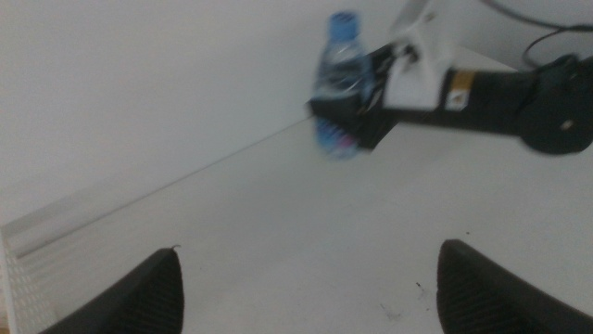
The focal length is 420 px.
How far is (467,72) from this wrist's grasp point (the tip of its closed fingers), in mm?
311

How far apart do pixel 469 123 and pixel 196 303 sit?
357mm

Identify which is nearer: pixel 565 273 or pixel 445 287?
pixel 445 287

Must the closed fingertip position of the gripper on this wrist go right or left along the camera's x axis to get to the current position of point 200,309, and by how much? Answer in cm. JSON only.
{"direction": "left", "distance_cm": 11.6}

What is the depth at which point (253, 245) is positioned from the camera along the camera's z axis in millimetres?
547

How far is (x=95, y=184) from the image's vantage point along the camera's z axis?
0.594 m

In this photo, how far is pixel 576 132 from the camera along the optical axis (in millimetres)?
340

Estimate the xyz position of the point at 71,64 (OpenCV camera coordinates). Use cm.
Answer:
(-26.3, -11.9, 49.3)

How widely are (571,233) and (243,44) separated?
0.494 m

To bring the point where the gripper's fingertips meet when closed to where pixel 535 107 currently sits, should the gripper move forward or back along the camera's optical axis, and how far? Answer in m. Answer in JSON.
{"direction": "forward", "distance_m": 0.222}

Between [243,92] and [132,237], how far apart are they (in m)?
0.268

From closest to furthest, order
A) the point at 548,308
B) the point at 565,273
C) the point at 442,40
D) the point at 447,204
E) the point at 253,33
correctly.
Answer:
the point at 548,308, the point at 442,40, the point at 565,273, the point at 447,204, the point at 253,33

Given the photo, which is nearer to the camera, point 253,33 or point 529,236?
point 529,236

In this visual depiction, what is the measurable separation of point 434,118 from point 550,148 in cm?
9.9

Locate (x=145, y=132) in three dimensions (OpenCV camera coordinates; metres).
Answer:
(-0.213, -0.049, 0.594)

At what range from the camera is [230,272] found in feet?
1.711

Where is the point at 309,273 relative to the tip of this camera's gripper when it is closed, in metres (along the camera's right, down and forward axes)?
(0.012, 0.097, 0.387)

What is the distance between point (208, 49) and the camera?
0.587 m

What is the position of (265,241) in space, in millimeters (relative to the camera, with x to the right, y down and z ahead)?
(-41, 98, 548)

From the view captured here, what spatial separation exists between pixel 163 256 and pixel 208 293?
42.1 centimetres

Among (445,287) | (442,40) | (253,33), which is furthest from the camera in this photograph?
(253,33)

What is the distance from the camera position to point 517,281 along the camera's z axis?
91 millimetres

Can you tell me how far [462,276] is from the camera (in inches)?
4.03

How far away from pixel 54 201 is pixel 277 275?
1.063ft

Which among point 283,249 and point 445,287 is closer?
point 445,287

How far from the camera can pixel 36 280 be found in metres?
0.553

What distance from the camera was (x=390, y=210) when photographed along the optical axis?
0.561m
